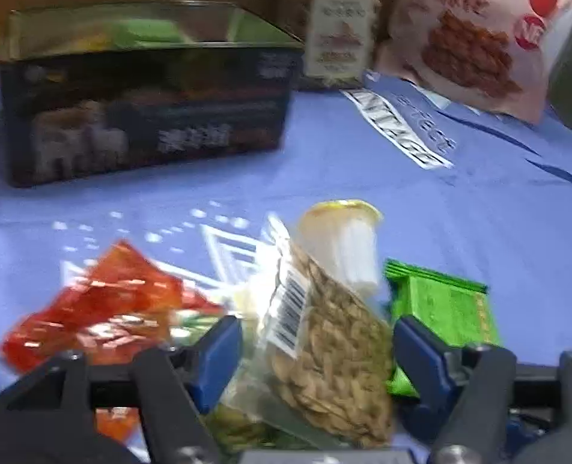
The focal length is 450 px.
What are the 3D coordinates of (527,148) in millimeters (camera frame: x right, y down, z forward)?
(260, -90, 429)

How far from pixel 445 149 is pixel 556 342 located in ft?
0.69

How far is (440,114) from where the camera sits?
0.43m

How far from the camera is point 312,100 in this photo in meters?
0.42

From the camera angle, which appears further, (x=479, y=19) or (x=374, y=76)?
(x=374, y=76)

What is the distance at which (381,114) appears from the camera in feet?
1.38

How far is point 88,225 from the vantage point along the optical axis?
0.23 metres

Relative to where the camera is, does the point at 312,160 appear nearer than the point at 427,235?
No

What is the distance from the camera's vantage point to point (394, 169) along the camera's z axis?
344 mm

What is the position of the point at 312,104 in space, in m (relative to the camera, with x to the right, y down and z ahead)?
(0.024, -0.122, 0.414)

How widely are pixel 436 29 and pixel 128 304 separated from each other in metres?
0.45

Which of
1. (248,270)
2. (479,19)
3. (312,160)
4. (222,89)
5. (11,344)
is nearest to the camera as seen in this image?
(11,344)

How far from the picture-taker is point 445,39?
45.7 centimetres

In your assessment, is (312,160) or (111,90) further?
(312,160)

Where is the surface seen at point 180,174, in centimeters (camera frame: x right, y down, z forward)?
(-6.9, -3.7, 28.7)

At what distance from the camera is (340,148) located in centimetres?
35.6

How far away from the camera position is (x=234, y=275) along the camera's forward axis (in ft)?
0.76

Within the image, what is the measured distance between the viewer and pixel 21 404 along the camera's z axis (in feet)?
0.24

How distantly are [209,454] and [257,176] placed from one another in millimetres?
248

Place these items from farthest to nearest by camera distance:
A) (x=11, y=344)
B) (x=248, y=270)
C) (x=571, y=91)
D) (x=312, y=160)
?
(x=571, y=91) → (x=312, y=160) → (x=248, y=270) → (x=11, y=344)

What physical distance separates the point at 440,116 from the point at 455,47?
0.10 meters

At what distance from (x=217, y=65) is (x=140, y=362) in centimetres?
21.7

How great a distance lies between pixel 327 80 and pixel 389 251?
0.778ft
